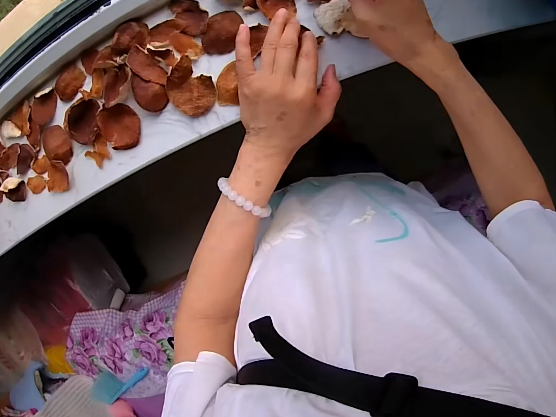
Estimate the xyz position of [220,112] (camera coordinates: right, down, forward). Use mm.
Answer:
(-62, -99, 332)

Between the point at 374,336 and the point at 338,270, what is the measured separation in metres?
0.082

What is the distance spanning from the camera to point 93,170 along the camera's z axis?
0.343 metres

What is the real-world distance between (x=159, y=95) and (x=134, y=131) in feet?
0.165

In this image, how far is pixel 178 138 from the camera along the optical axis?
0.338 metres

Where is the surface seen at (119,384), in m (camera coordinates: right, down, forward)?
(-0.533, 0.565, 0.864)

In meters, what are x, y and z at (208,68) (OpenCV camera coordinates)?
(-0.076, -0.143, 0.316)

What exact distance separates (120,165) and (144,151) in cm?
3.7

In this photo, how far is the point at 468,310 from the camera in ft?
0.611

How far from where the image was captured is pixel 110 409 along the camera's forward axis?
0.887 metres

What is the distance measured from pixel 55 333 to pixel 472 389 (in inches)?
47.30

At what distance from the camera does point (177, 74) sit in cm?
30.1

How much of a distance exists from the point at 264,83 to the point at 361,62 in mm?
118

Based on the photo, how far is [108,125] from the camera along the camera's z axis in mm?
322

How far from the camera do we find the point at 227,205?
13.17 inches

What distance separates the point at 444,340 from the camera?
16.9 cm

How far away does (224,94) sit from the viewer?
1.047 feet
